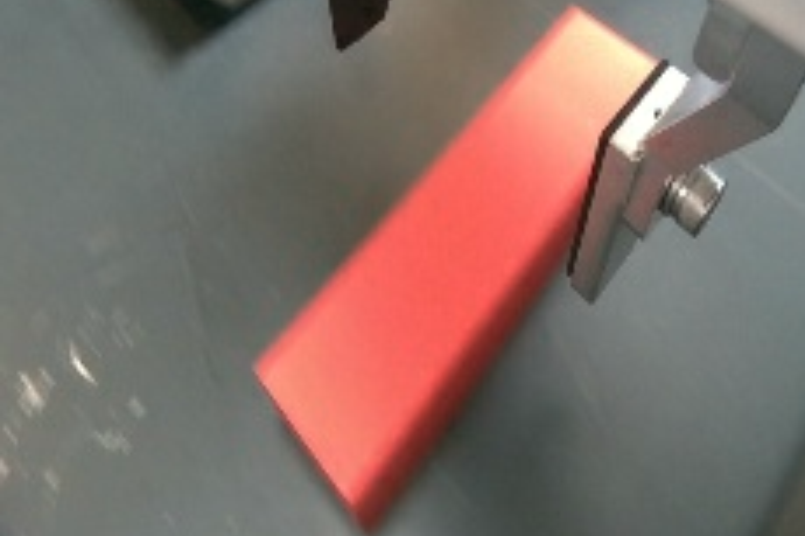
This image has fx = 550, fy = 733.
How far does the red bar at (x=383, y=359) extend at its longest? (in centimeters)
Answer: Maybe 15 cm.
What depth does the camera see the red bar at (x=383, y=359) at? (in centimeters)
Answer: Approximately 15 cm.
